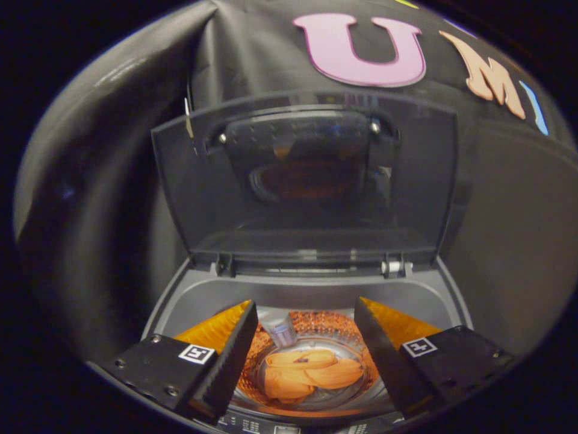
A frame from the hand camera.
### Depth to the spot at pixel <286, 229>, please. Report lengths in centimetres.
Roughly 22.5 cm

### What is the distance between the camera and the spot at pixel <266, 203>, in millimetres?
Roughly 217 mm

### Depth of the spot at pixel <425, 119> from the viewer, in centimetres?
Roughly 13.1 cm

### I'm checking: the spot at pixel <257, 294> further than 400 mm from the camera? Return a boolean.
False

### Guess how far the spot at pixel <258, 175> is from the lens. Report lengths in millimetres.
Roughly 201 mm

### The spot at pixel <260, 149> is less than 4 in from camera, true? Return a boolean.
False

